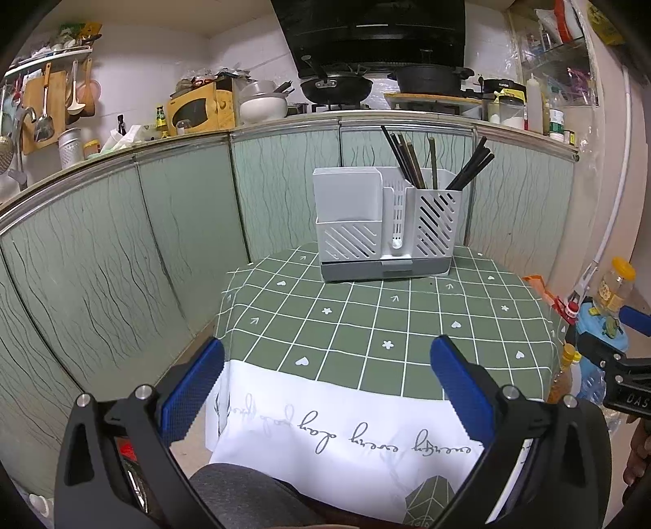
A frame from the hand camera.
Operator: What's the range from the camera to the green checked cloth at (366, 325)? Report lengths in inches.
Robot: 13.4 in
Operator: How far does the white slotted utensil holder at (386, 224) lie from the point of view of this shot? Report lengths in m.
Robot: 0.389 m
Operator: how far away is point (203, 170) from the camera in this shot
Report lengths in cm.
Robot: 77.0 cm
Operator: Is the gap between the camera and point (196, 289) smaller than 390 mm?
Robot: no
